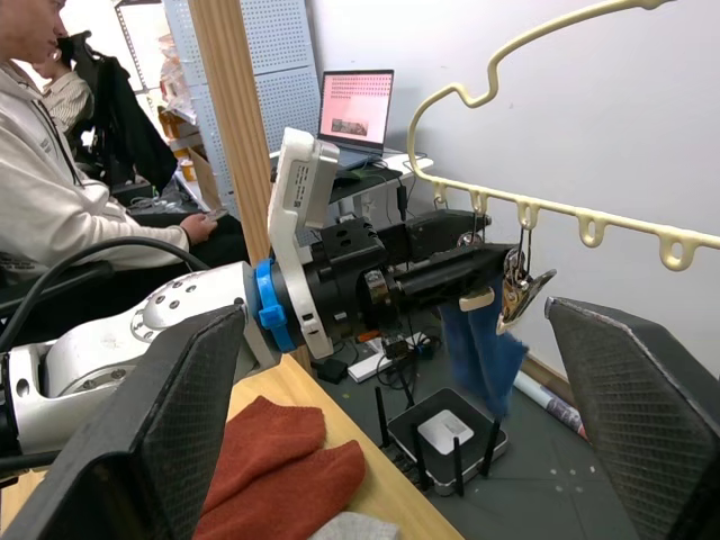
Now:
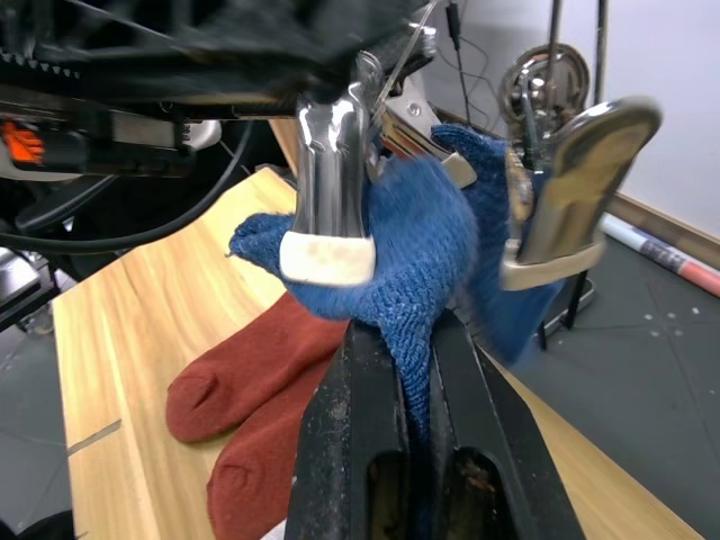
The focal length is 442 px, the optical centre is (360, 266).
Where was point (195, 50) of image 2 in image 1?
moved
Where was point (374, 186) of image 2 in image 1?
moved
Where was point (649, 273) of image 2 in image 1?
[554, 430]
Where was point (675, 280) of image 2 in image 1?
[576, 438]
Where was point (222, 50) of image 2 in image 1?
moved
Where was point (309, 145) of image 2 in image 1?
moved
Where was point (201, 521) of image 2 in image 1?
out of view
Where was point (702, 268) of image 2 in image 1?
hidden
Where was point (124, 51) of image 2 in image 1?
moved
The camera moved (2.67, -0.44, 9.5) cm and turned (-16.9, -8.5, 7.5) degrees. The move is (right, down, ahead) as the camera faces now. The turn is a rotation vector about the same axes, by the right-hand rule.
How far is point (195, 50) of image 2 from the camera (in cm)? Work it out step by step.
Match in image 1: it moved, so can't triangulate
Depth by eye ≈ 8.1 cm
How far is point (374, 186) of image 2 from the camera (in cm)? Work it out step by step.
Match in image 1: it moved, so can't triangulate
Depth by eye ≈ 8.9 cm
